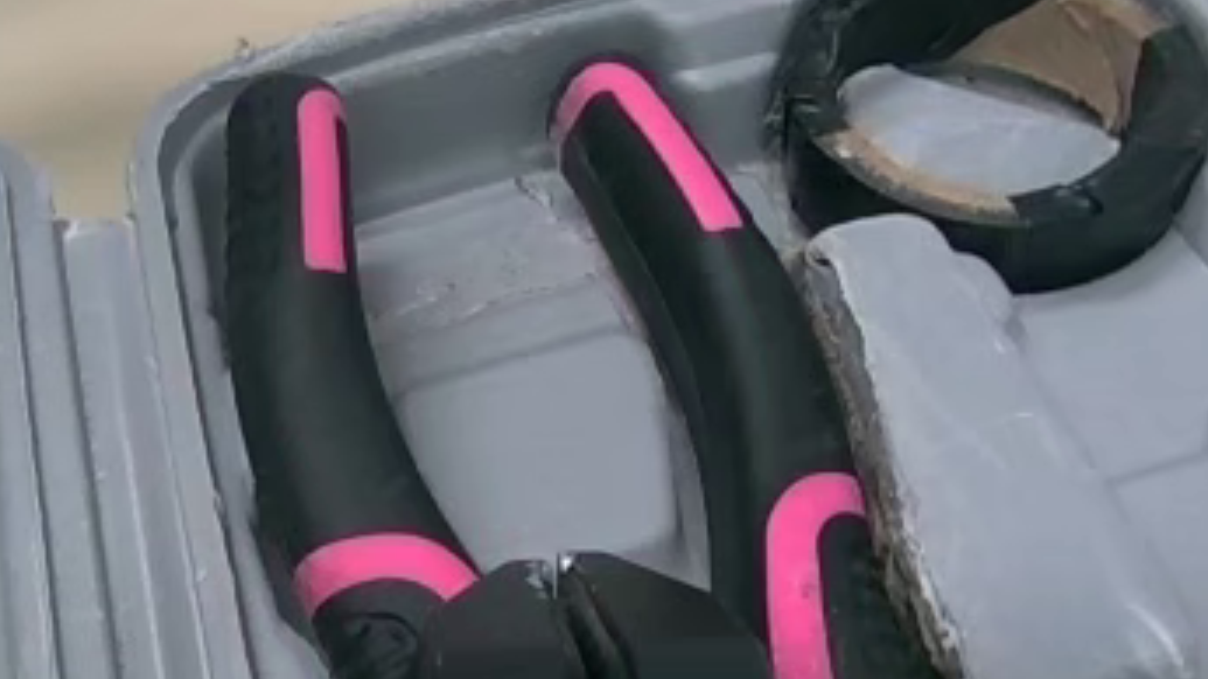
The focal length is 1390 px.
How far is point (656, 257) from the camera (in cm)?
13.6
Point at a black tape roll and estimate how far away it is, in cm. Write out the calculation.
Location: (1013, 15)
Edges: (787, 51), (1197, 171)
Apparent size = sqrt((1197 - 787)^2 + (171 - 51)^2) = 427 px
Physical size: about 4.2 cm
Distance from the camera = focal length * physical size / apparent size = 1390 * 4.2 / 427 = 13.7 cm
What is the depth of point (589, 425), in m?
0.132
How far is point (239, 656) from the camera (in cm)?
11.3
